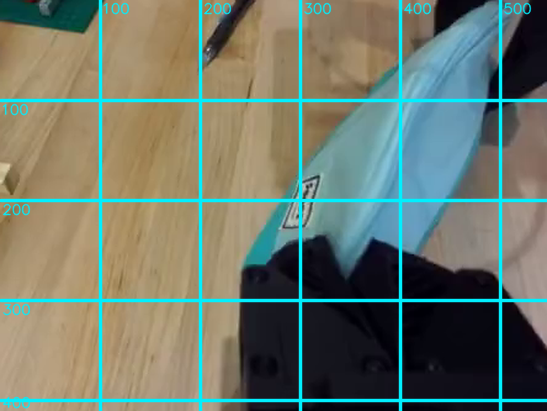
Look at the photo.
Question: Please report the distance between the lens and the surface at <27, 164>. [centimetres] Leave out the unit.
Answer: 30

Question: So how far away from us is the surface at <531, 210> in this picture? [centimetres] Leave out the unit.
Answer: 31

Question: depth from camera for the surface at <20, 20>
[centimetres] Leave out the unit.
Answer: 37

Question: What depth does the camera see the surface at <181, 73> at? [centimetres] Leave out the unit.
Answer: 35

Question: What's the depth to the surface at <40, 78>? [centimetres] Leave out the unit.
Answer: 34

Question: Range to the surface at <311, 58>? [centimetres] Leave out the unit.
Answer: 37

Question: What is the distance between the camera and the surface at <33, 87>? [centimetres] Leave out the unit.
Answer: 33

